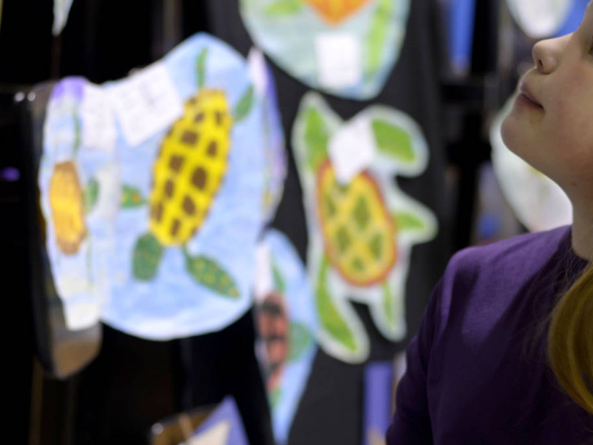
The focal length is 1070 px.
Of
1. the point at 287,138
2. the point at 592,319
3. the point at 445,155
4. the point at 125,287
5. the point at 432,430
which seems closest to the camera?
the point at 592,319

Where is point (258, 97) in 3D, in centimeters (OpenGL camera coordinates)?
(-6, 20, -172)

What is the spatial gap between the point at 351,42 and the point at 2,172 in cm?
85

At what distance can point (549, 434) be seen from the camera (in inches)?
36.8

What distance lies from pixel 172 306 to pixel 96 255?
0.67 ft

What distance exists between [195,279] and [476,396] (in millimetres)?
671

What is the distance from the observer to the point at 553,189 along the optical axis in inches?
102

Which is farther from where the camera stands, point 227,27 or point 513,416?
point 227,27

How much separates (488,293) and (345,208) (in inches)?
36.6

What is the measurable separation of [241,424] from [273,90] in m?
0.55

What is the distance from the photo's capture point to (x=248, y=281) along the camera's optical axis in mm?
1665

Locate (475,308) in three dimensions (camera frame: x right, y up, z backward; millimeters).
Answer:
(174, -84, -1054)

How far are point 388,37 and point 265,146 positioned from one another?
45cm

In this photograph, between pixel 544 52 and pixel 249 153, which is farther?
pixel 249 153

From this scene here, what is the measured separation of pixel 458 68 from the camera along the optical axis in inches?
170

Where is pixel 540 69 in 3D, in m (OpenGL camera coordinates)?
(0.22, 0.14, -1.00)

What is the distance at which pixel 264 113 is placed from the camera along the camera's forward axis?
175 cm

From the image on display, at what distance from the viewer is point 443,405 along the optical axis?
3.33ft

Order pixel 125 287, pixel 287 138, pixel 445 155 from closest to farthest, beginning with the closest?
pixel 125 287 → pixel 287 138 → pixel 445 155

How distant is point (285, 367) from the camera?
5.97 feet

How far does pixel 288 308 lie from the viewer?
1.83 meters

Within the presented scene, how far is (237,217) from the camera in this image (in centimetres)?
166

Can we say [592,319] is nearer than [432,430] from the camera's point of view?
Yes
